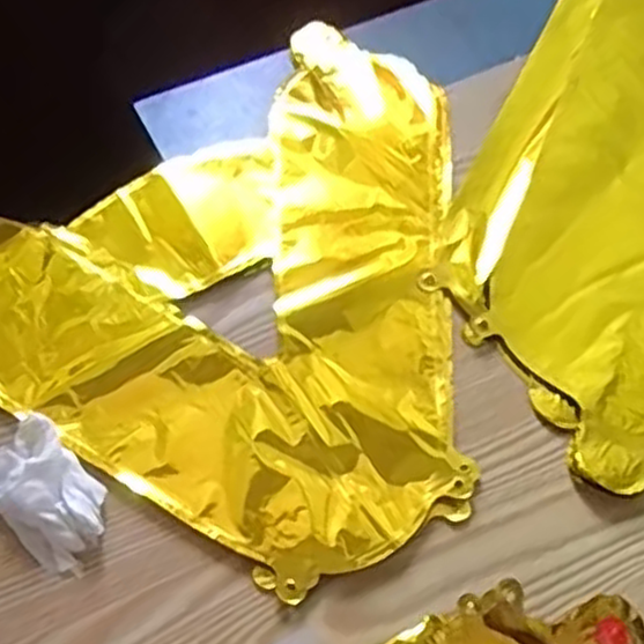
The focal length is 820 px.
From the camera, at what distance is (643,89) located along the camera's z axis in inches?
24.80

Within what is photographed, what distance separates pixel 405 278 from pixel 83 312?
7.94 inches

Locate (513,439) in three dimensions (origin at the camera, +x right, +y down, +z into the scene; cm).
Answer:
(10.7, 6.8, 47.7)

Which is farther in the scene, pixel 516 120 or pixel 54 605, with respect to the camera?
pixel 516 120

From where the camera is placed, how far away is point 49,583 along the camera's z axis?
0.408 m

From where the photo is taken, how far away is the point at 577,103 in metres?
0.611

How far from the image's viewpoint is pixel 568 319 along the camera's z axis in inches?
20.50

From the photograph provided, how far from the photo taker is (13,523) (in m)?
0.418

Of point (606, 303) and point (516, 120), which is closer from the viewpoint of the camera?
point (606, 303)

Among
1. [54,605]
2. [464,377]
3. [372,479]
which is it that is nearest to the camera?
[54,605]

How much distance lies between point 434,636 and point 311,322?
19.4 cm

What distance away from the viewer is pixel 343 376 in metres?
0.484

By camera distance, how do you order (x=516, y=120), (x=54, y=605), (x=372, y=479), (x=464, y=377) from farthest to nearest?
1. (x=516, y=120)
2. (x=464, y=377)
3. (x=372, y=479)
4. (x=54, y=605)

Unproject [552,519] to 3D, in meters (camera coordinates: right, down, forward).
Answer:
(0.122, 0.107, 0.452)

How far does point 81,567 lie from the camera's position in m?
0.411

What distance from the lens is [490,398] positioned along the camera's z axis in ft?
1.608

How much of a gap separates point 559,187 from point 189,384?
280 millimetres

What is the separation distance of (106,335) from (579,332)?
28.5cm

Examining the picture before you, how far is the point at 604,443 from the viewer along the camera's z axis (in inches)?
18.67

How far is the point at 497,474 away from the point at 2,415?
0.932 feet

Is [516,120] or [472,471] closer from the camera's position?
[472,471]

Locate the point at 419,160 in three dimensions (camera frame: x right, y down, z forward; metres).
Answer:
(0.063, -0.106, 0.576)

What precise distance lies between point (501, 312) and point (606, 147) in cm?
15.8
